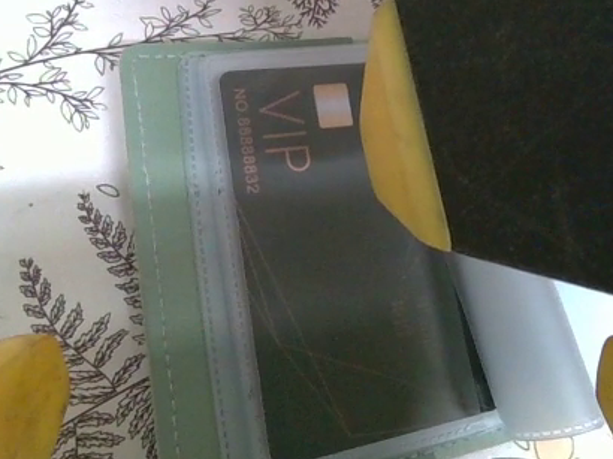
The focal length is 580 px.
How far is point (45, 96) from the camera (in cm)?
13.6
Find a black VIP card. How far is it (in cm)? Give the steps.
Location: (365, 356)
Endpoints: (283, 68), (383, 438)
Size in the image = sqrt((383 - 283)**2 + (438 - 68)**2) = 383 px
True size ~ 8.6 cm
Depth = focal length * true size / size in the image = 580 * 8.6 / 383 = 13.0 cm
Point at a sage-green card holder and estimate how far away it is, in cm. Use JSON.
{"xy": [323, 364], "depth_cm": 12.4}
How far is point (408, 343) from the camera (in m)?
0.130
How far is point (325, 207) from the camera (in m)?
0.133
